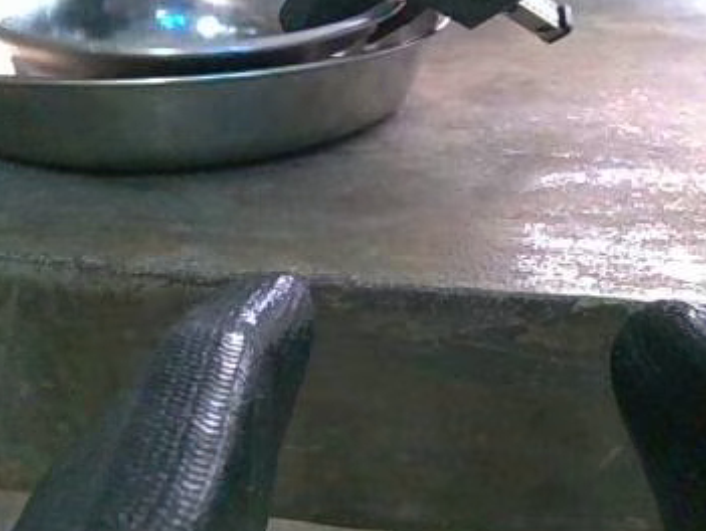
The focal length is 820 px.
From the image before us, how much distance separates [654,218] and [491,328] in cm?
5.8

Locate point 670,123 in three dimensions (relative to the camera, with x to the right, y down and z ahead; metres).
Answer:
(0.106, -0.048, 0.267)

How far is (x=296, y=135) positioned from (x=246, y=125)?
0.057ft

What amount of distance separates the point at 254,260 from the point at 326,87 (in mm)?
63

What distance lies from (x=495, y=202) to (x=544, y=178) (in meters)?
0.022

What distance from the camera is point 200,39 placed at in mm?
317

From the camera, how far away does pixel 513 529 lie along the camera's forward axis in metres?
0.203

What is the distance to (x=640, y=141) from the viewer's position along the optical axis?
0.251 metres

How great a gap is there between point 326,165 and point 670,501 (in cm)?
16.7

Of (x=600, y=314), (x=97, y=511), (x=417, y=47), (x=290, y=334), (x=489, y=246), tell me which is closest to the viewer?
(x=97, y=511)

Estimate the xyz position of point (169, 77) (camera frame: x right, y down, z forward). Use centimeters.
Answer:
(-4.6, -4.8, 20.8)

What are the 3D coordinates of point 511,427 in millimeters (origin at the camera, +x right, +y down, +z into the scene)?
(36, 37, 188)

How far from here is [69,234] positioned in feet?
0.670

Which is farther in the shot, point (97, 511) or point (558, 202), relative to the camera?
point (558, 202)

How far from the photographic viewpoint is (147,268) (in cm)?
18.9

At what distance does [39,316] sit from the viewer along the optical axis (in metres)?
0.199

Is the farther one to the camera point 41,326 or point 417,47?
point 417,47

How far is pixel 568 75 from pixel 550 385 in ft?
0.584

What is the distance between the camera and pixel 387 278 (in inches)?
7.09

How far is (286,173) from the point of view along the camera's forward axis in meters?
0.234

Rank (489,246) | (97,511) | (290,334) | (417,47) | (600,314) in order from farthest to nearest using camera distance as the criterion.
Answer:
1. (417,47)
2. (489,246)
3. (600,314)
4. (290,334)
5. (97,511)

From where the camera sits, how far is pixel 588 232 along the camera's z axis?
0.645ft

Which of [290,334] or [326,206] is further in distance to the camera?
[326,206]
